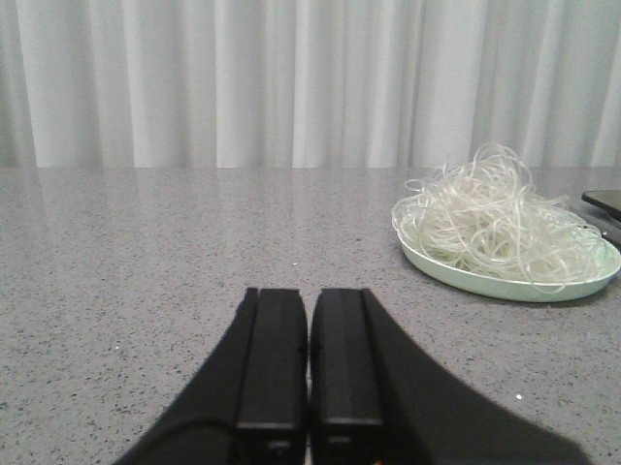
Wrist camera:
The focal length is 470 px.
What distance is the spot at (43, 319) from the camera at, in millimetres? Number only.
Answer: 331
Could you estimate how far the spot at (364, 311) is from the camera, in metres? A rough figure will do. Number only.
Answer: 0.11
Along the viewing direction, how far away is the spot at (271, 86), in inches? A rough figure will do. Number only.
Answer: 31
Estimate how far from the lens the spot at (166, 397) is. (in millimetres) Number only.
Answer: 257
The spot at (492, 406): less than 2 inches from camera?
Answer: No.
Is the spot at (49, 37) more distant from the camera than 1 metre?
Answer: No.
